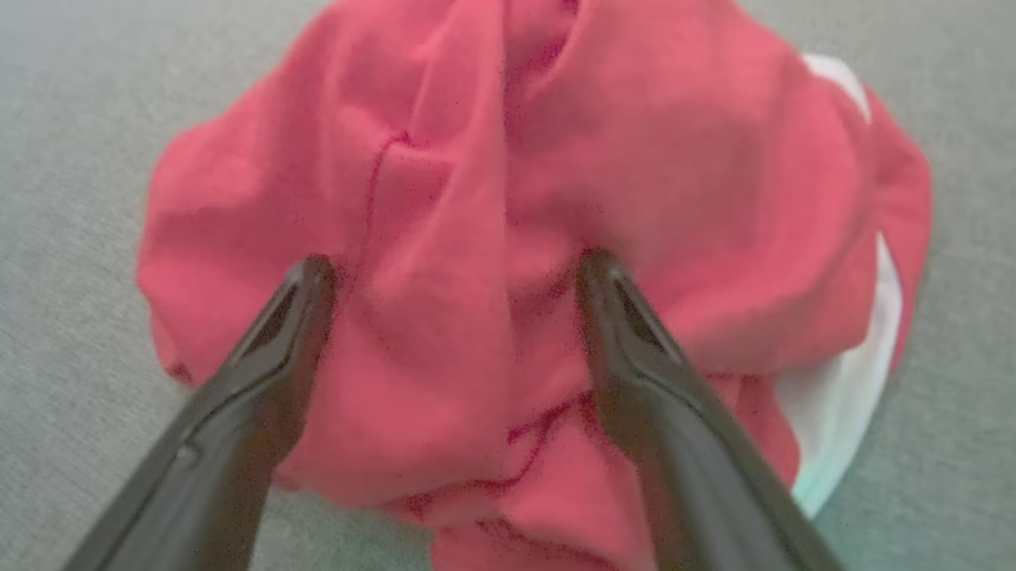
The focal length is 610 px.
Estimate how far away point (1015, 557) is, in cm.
12.0
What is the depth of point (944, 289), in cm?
15.8
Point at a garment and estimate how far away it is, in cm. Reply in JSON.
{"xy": [534, 103], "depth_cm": 9.6}
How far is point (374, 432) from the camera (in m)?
0.097
